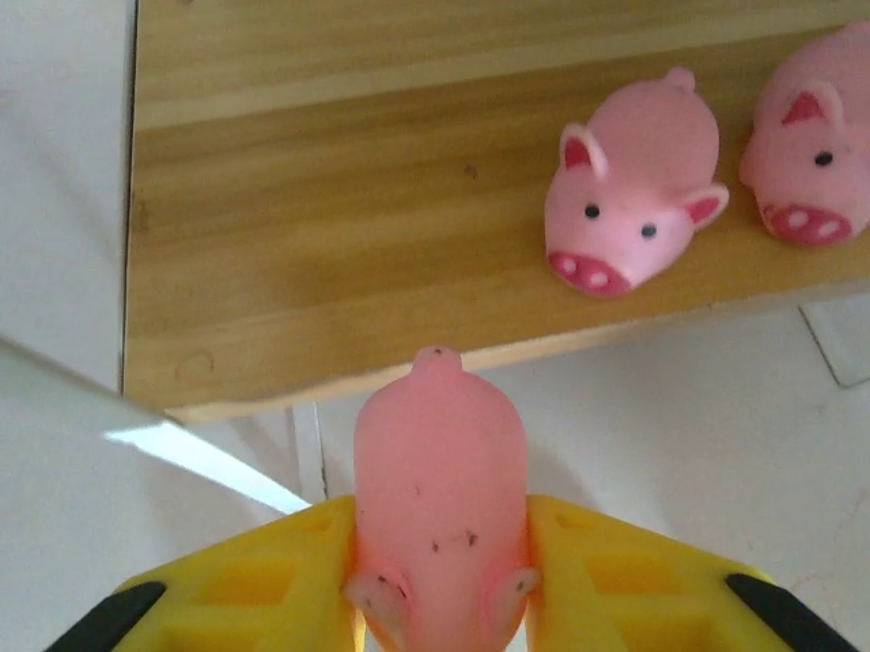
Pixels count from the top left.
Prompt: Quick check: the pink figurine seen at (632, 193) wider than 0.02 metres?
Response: Yes

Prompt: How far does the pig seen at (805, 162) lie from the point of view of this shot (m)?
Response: 0.110 metres

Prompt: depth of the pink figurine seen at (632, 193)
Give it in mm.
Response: 101 millimetres

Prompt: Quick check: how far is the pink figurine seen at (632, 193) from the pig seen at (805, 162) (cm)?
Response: 4.1 centimetres

